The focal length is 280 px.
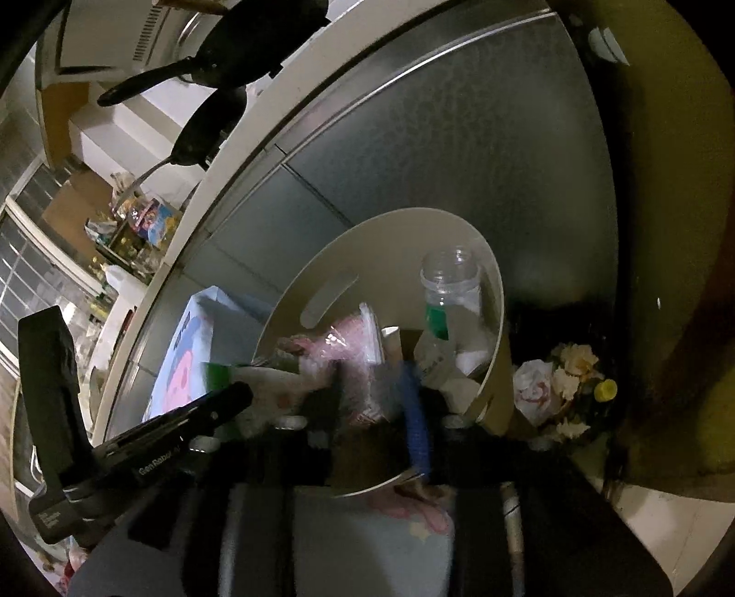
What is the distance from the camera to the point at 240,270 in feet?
2.242

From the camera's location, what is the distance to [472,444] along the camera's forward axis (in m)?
0.067

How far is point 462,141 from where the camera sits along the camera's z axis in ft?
0.777

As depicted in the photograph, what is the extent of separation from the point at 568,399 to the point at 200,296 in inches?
25.83

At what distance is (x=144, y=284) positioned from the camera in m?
0.892

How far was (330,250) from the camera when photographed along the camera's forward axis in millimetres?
257

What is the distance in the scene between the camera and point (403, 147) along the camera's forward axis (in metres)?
0.267

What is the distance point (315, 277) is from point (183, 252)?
0.684 m

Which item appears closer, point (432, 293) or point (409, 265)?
point (432, 293)

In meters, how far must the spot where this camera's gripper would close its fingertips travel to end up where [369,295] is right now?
0.157

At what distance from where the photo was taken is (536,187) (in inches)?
9.67

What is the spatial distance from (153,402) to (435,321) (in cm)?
50.8

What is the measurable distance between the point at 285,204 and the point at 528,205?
13.36 inches

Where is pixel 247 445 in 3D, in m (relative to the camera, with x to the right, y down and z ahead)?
(-0.035, 0.041, 0.068)

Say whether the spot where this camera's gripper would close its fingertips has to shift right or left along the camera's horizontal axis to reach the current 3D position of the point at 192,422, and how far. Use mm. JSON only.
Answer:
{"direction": "left", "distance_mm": 91}

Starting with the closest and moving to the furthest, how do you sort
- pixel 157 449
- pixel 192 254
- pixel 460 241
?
pixel 157 449
pixel 460 241
pixel 192 254

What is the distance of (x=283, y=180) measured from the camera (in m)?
0.363

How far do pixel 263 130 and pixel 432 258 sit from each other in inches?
10.06

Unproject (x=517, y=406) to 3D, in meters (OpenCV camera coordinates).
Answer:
(0.264, 0.188, 0.431)

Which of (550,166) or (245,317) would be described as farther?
(245,317)

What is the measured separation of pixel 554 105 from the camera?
16.3 centimetres

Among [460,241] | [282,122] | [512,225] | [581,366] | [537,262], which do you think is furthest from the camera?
[581,366]

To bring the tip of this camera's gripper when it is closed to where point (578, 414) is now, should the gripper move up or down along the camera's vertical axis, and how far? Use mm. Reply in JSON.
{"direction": "down", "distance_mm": 161}

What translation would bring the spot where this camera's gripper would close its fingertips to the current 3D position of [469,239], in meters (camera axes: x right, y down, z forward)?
(0.060, -0.074, 0.033)

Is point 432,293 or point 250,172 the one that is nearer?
point 432,293

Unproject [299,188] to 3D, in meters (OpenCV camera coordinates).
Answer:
(-0.099, -0.158, 0.370)

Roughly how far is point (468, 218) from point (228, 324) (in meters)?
0.348
